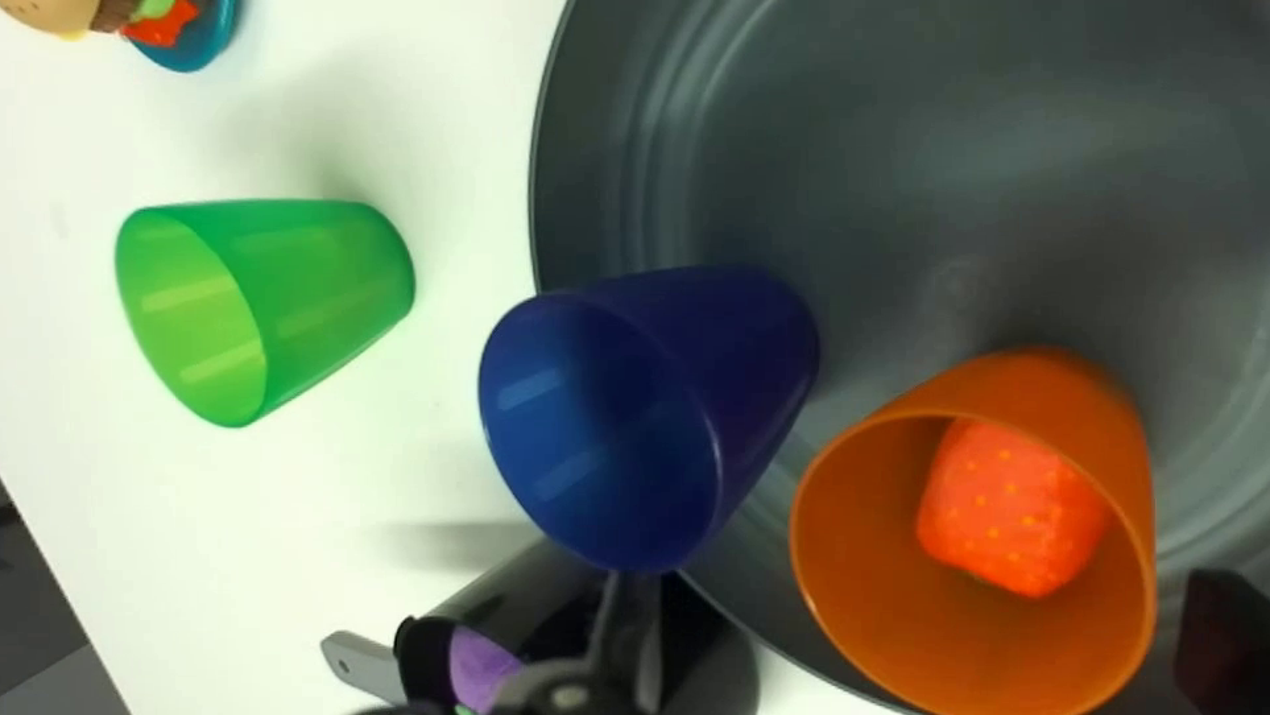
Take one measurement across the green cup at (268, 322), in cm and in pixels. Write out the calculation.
Physical size ~ 7.3 cm
Opposite edges: (259, 199), (275, 410)
Apparent size = sqrt((275 - 259)**2 + (410 - 199)**2) = 212 px
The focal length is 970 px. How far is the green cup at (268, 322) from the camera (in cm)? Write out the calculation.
Distance = focal length * physical size / apparent size = 970 * 7.3 / 212 = 33.4 cm
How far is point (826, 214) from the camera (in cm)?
27.4
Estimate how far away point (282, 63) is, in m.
0.37
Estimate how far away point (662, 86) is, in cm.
27.5
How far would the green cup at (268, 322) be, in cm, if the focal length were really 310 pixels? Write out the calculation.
Distance = focal length * physical size / apparent size = 310 * 7.3 / 212 = 10.7 cm
